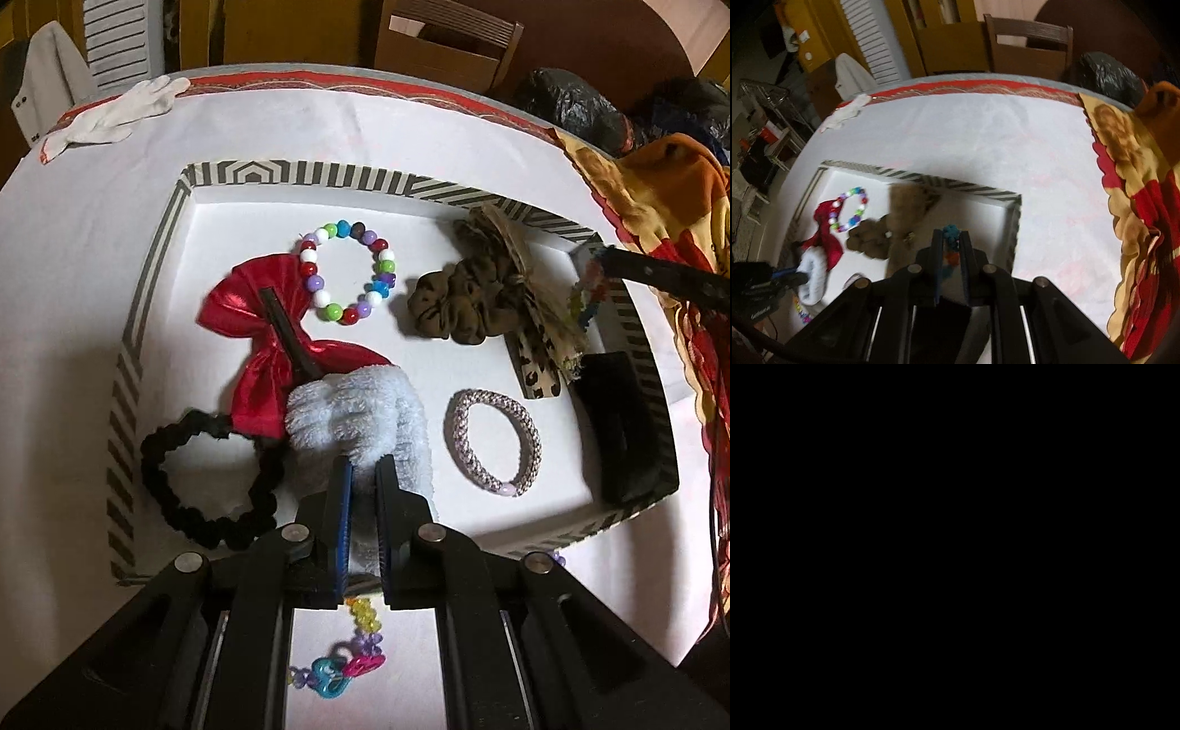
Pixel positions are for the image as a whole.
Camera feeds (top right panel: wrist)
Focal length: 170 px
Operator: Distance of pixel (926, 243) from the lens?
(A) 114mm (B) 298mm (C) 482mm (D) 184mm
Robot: (D)
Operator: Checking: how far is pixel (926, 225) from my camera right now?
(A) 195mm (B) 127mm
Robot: (A)
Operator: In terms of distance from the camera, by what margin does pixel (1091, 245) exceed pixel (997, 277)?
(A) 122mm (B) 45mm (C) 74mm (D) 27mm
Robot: (C)
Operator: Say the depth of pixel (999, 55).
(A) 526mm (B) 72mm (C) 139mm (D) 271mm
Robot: (A)
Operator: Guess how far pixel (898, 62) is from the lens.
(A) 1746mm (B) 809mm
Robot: (B)
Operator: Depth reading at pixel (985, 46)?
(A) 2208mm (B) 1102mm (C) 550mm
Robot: (C)
